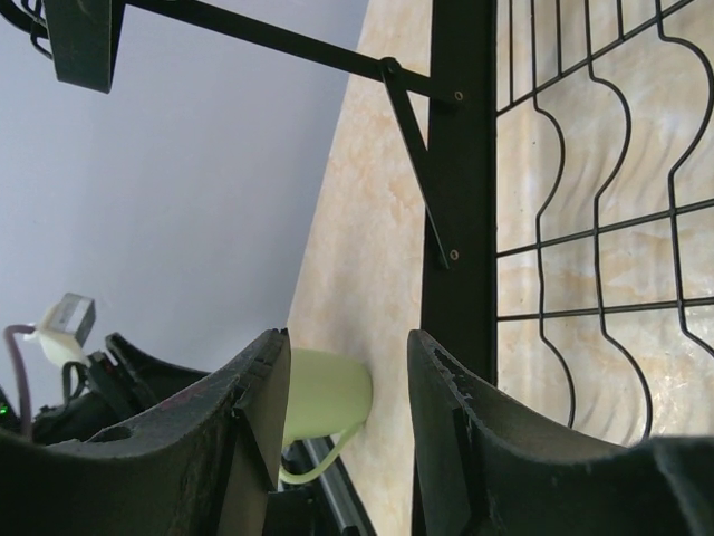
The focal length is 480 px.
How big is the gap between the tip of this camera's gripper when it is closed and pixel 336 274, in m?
0.406

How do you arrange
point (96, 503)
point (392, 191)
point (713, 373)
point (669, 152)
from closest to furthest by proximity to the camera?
point (96, 503)
point (713, 373)
point (669, 152)
point (392, 191)

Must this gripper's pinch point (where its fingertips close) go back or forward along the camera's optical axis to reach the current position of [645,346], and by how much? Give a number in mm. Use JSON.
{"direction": "forward", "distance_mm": 72}

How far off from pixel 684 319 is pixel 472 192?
123 mm

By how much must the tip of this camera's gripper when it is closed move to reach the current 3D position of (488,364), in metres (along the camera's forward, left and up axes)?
(0.119, -0.076, -0.032)

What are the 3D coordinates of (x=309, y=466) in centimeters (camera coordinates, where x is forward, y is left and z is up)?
(54.2, 5.4, -22.3)

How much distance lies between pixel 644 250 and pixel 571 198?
55 mm

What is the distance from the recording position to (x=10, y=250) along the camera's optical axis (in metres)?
0.586

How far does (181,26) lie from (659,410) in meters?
0.601

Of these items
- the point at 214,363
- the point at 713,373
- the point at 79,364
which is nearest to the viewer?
the point at 713,373

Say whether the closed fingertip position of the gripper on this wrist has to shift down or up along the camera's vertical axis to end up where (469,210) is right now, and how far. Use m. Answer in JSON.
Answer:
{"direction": "up", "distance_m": 0.054}

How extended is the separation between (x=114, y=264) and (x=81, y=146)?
6.02 inches

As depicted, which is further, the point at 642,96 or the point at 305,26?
the point at 305,26

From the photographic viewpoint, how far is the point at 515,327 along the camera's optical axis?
0.295 meters

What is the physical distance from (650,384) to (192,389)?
20.8 cm

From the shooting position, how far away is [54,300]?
625mm

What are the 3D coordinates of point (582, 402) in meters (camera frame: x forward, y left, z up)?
(0.246, -0.116, -0.069)

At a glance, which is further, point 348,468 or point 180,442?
point 348,468

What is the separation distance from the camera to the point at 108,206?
0.608 metres

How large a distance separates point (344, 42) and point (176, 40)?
0.209 metres

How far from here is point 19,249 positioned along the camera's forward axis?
1.933 feet

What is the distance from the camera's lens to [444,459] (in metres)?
0.089

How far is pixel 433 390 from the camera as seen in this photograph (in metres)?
0.102

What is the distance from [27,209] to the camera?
1.891ft

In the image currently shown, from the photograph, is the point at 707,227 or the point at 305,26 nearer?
the point at 707,227

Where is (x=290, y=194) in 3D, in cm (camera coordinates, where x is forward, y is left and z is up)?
(68.7, 9.4, 10.4)

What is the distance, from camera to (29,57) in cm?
52.4
